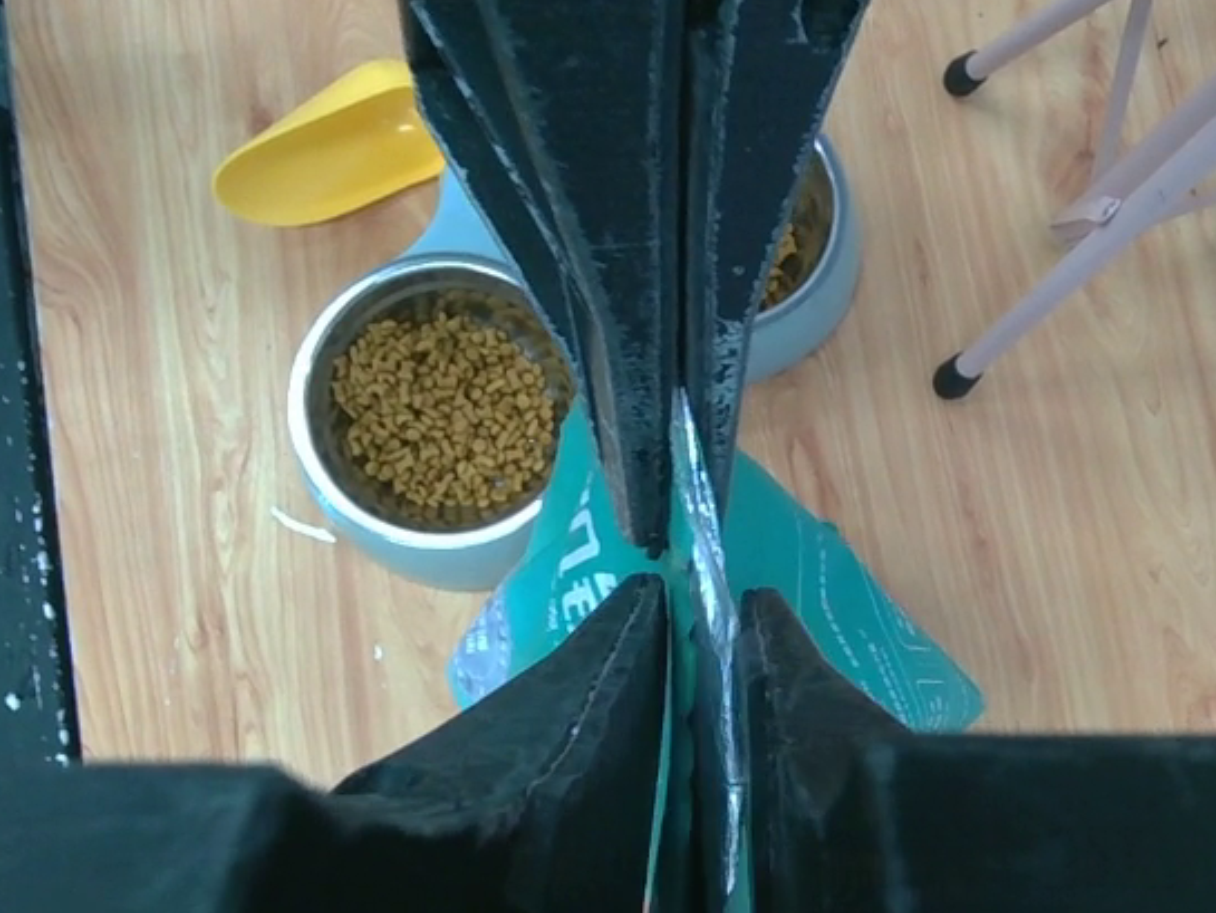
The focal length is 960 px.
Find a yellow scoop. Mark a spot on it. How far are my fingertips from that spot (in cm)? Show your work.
Where the fingertips would meet: at (699, 602), depth: about 14.9 cm
Yellow scoop: at (349, 150), depth: about 46.0 cm
Forward = object depth - fingertip depth = 46.0 - 14.9 = 31.1 cm
Right of the fingertips: about -18.2 cm
Down from the fingertips: about -18.0 cm
Distance = sqrt(forward^2 + right^2 + down^2) = sqrt(31.1^2 + (-18.2)^2 + (-18.0)^2) = 40.3 cm
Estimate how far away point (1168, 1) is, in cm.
55.2
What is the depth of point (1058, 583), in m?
0.499
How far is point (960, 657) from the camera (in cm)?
48.9
